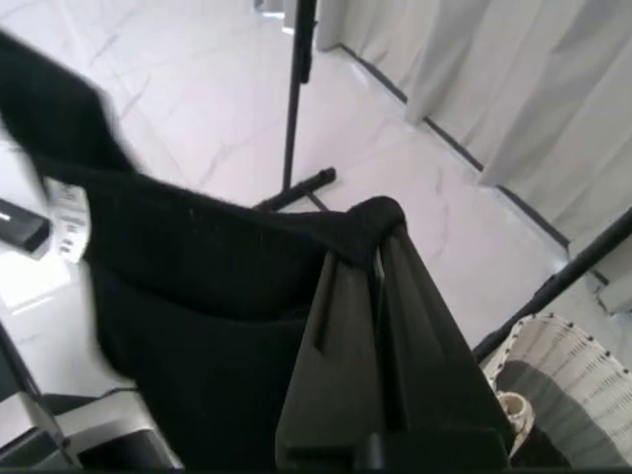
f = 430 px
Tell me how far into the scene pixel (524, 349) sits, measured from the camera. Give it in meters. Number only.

0.79

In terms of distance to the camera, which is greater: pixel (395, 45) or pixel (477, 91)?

pixel (395, 45)

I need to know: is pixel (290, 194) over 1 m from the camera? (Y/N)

Y.

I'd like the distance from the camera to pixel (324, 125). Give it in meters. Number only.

1.60

